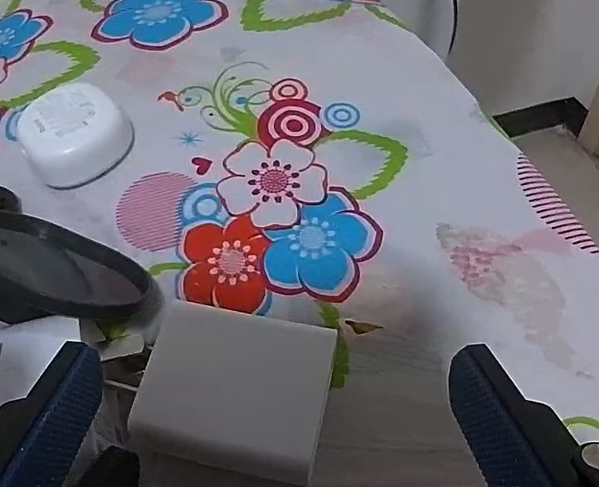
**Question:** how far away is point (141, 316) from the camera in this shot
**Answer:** 15.1 cm

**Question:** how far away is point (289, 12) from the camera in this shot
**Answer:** 26.5 cm

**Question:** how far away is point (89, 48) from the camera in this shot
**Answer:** 25.5 cm

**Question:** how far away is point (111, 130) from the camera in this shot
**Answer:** 18.7 cm

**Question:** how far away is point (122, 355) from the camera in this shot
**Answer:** 14.0 cm

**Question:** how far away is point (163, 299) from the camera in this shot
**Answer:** 16.1 cm

